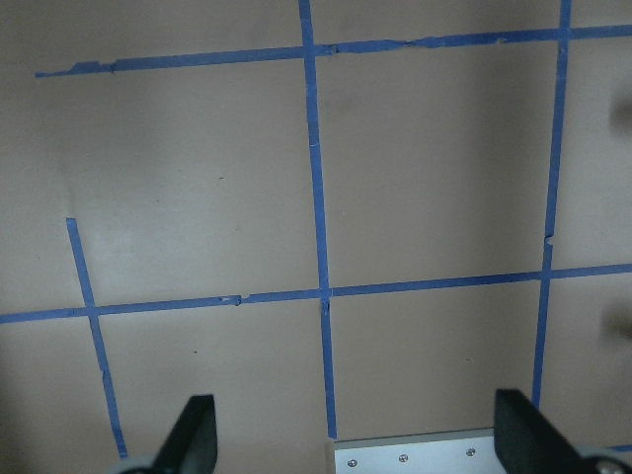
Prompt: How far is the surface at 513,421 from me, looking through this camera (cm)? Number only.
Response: 12.9

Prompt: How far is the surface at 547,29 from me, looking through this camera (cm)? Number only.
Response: 42.1

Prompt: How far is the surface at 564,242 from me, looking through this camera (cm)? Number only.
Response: 48.2

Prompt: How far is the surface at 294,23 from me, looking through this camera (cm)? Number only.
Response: 41.2

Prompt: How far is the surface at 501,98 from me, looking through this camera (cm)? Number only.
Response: 43.8

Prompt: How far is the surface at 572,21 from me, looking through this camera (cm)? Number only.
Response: 42.0

